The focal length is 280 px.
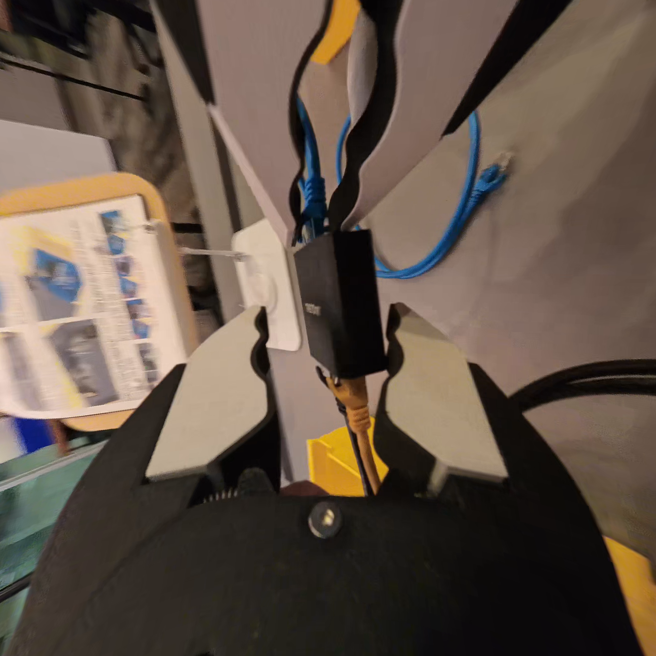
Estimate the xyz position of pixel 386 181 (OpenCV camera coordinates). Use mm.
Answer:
(20, -50, 94)

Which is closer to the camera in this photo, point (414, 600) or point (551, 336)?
point (414, 600)

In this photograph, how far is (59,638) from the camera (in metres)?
0.040

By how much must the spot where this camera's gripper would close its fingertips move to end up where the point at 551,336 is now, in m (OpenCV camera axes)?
(0.178, 0.017, 0.076)

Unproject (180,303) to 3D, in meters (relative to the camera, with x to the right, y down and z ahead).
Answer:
(-0.199, -0.032, 0.371)

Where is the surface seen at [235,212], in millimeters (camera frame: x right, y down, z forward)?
(-176, -221, 525)

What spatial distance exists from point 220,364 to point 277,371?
47.8 centimetres

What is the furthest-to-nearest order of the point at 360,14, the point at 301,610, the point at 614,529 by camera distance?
the point at 614,529
the point at 360,14
the point at 301,610

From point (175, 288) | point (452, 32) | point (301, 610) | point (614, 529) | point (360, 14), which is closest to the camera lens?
point (301, 610)

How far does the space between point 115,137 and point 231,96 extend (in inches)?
200.16

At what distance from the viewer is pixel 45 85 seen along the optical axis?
372.5 centimetres

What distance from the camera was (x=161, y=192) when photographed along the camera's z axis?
112.38 inches

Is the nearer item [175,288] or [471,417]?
[471,417]

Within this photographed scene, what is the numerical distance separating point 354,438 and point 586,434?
207 mm

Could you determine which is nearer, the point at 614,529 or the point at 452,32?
the point at 452,32

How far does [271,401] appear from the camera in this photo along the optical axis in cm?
7.8

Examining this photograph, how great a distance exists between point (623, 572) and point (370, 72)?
336mm

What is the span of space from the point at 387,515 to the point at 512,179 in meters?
0.258

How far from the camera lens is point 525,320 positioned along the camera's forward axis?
0.229m

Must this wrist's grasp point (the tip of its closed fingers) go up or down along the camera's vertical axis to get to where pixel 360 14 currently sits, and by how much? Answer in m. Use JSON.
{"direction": "up", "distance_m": 0.089}

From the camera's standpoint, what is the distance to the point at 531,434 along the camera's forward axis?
6.8cm

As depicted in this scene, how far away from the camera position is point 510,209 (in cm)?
21.9

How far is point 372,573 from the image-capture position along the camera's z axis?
1.68 inches

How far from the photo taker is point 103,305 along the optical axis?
37.8 cm

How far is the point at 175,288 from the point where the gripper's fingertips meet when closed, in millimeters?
303

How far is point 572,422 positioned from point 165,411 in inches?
11.33

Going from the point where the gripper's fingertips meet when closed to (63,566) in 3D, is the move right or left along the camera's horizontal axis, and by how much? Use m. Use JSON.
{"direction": "left", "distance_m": 0.045}
